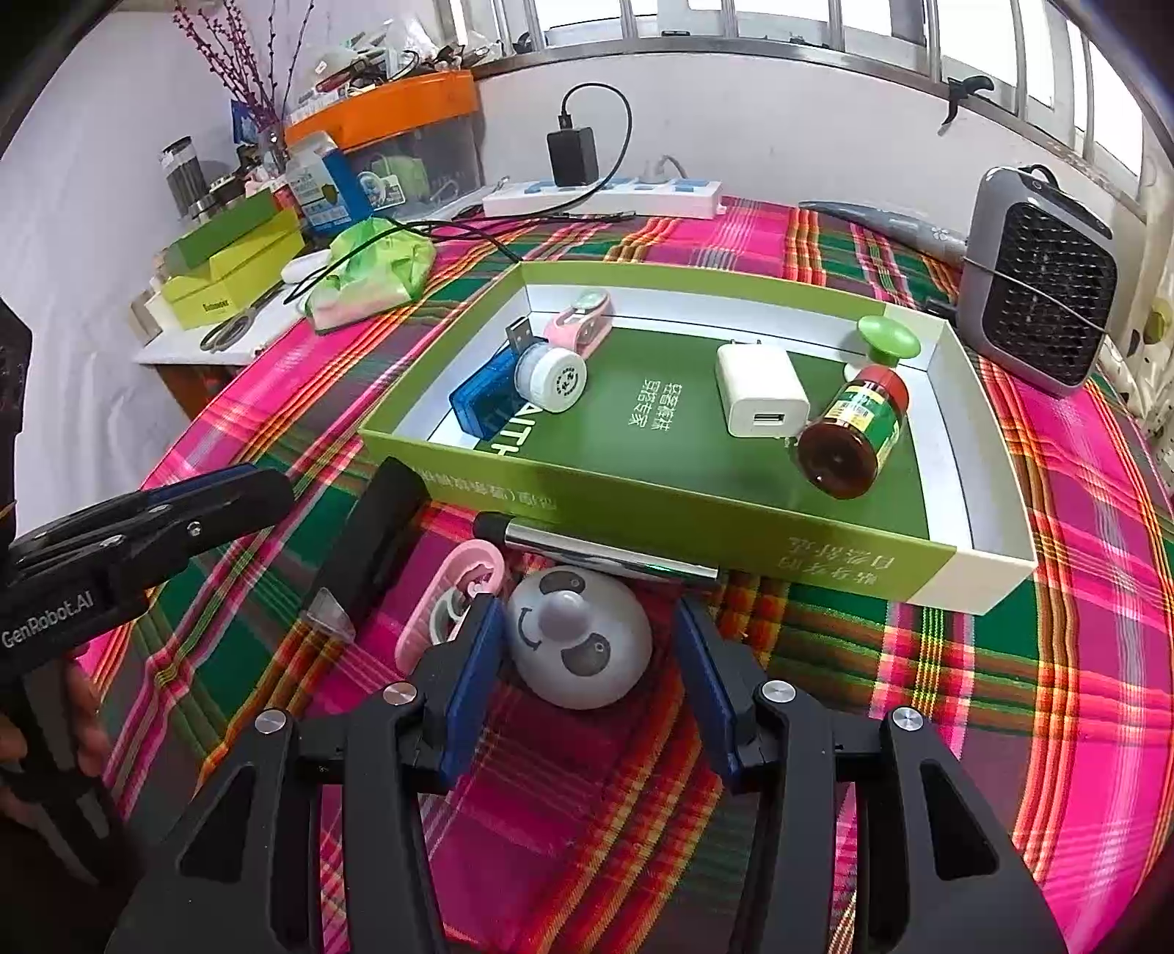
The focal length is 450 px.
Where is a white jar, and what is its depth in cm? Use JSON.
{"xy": [555, 379], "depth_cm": 17.8}
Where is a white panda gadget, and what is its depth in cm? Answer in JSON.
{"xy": [580, 639], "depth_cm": 10.9}
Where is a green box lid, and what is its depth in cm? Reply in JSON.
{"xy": [558, 514], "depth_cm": 14.5}
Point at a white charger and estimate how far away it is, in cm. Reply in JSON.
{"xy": [762, 393], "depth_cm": 15.7}
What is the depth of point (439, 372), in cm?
19.1
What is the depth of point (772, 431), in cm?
16.8
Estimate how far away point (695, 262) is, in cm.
28.0
